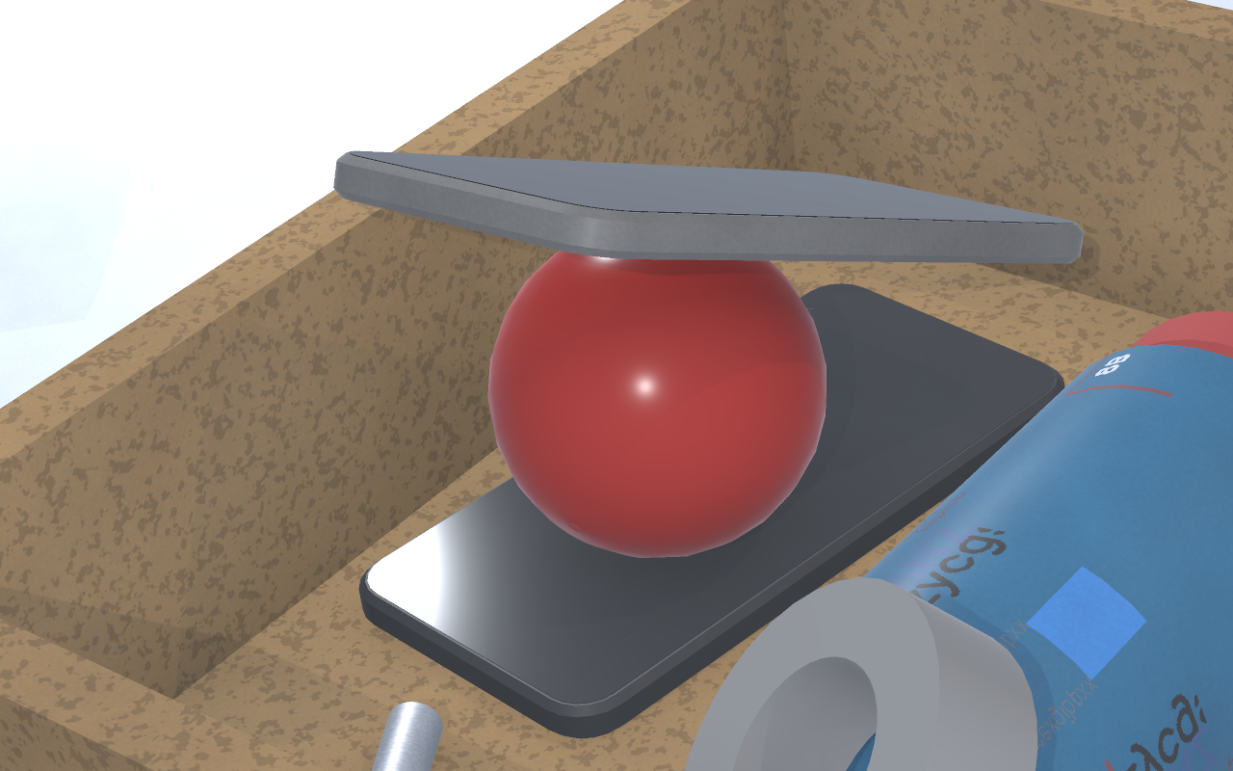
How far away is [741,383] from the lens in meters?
0.550

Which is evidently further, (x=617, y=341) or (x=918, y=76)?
(x=918, y=76)

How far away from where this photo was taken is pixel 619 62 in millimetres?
640

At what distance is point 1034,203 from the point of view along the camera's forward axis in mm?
667

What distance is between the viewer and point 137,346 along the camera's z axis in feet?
1.816

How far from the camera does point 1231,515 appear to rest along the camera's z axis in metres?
0.486

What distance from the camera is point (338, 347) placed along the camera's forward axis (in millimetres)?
590

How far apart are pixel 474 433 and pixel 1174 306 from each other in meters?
0.159

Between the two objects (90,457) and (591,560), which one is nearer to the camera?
(90,457)

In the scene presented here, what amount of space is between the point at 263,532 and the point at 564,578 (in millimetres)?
61

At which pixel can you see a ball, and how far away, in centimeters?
[657,398], 54.6 centimeters

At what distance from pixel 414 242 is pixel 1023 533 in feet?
0.566

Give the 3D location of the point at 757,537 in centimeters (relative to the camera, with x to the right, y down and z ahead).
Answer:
(2.8, 3.1, 59.1)

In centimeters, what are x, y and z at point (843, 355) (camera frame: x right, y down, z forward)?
(5.0, -0.7, 64.4)

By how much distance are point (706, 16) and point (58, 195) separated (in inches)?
7.87

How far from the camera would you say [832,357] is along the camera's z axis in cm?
64.4

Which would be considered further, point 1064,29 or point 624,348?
point 1064,29

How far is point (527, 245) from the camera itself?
0.631 m
